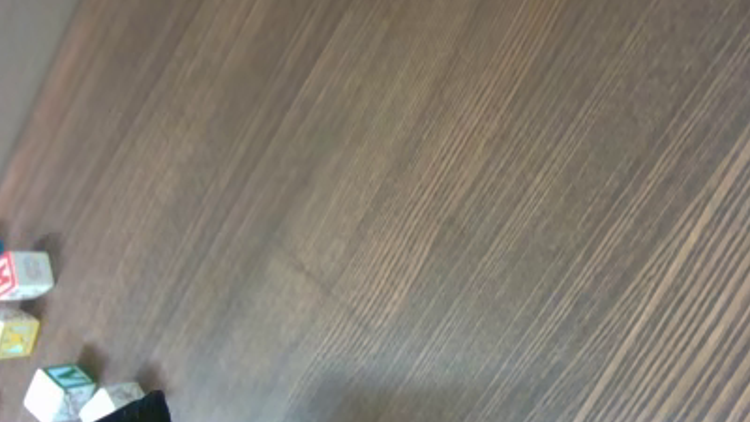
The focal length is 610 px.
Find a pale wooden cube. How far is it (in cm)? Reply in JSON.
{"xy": [4, 325], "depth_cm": 46.3}
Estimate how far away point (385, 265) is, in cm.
37.4
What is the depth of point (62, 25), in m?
0.507
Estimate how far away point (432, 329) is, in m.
0.359
